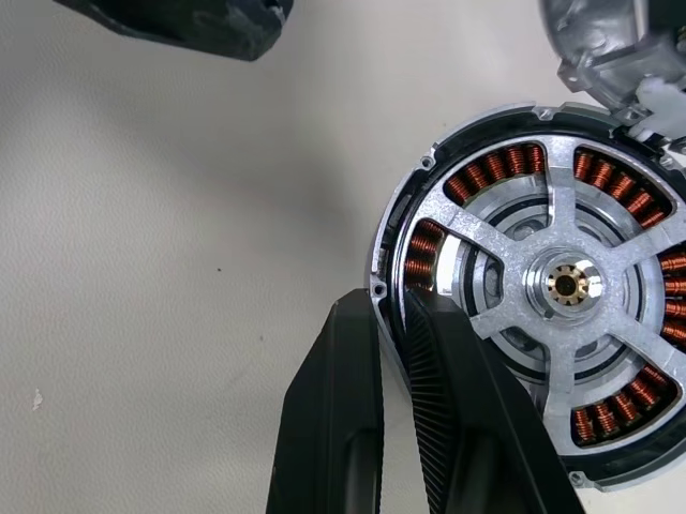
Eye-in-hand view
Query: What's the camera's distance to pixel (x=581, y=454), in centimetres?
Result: 9.4
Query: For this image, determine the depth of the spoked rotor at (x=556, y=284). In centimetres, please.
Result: 9.4
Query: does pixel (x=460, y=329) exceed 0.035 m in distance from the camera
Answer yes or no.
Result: Yes.
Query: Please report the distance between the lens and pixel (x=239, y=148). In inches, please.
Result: 4.5
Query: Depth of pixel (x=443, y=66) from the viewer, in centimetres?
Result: 14.6
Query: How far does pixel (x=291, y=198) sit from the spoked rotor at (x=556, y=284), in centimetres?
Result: 7.0
